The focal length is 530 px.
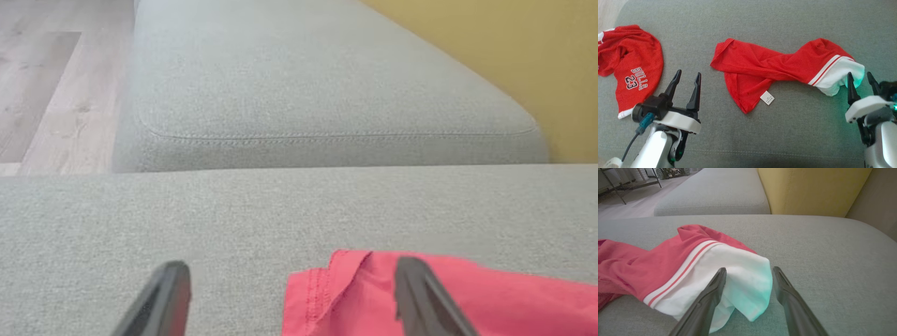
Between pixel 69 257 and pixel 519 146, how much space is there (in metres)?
0.58

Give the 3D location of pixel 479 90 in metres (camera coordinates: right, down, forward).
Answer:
(0.257, -0.109, 0.769)

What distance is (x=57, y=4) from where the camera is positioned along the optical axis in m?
2.71

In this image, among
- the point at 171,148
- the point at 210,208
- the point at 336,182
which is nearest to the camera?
the point at 210,208

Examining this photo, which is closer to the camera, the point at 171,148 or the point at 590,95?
the point at 171,148

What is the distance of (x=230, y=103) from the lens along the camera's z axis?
635 millimetres

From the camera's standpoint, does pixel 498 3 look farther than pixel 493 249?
Yes

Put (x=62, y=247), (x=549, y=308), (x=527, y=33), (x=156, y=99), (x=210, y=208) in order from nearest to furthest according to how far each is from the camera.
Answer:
(x=549, y=308)
(x=62, y=247)
(x=210, y=208)
(x=156, y=99)
(x=527, y=33)

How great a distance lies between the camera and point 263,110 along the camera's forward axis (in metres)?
0.64

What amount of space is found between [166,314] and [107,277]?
0.23 m

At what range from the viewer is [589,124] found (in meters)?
0.71

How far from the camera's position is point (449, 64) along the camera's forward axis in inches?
34.18

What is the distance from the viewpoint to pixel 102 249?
319 mm

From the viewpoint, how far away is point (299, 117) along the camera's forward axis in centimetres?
63.5

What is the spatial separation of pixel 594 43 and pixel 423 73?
21.9cm

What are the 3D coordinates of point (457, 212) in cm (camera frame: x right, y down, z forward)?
(11.7, 3.3, 38.9)

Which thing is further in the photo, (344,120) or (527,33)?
(527,33)

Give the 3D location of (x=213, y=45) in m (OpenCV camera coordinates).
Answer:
(-0.127, -0.181, 0.805)

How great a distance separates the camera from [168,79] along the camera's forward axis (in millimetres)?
700

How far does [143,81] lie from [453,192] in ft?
1.52

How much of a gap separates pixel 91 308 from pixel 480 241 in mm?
247

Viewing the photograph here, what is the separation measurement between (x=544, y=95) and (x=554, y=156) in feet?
0.30

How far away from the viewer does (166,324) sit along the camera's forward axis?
8.4 centimetres
